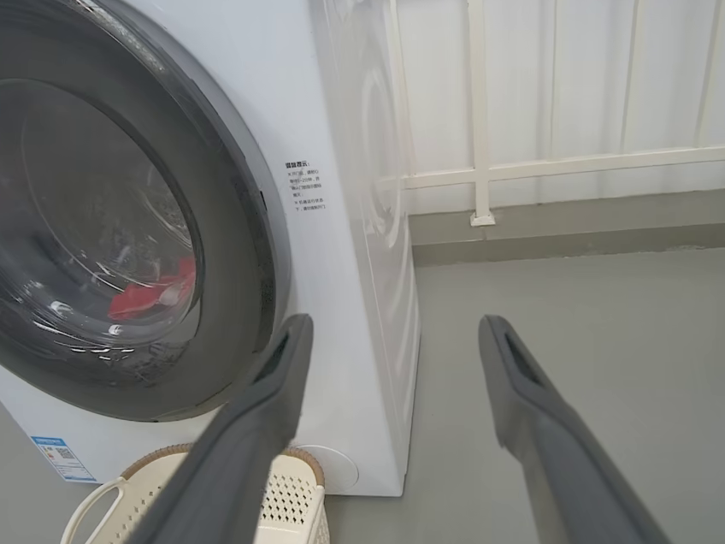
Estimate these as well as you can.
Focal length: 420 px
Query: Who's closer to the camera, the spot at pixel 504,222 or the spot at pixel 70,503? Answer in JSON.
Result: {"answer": "spot at pixel 70,503"}
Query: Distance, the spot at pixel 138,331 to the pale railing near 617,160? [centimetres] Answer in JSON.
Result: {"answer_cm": 112.9}
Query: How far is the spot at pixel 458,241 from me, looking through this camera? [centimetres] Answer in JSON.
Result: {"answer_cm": 111.6}
